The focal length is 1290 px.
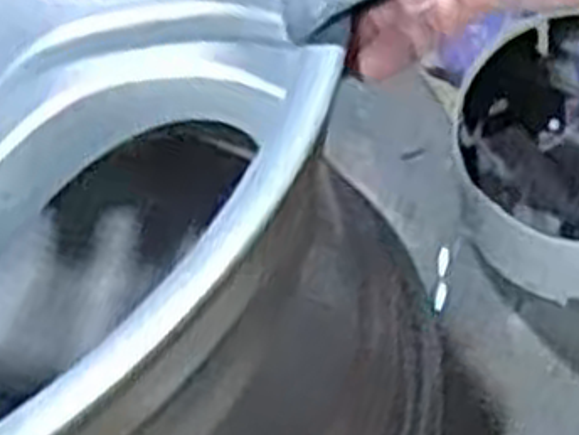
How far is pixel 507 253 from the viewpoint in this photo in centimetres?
71.9

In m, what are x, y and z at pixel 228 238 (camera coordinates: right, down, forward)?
(-0.021, 0.007, 0.448)

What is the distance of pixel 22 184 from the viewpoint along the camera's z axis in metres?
0.49

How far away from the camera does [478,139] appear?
0.76 m

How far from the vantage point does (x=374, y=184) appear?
80.6 centimetres

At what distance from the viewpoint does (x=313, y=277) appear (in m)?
0.64

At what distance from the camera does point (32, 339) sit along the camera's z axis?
785 millimetres

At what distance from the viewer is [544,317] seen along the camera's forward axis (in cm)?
75.4

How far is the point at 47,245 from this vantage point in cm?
79.4

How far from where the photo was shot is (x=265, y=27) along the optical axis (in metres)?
0.52
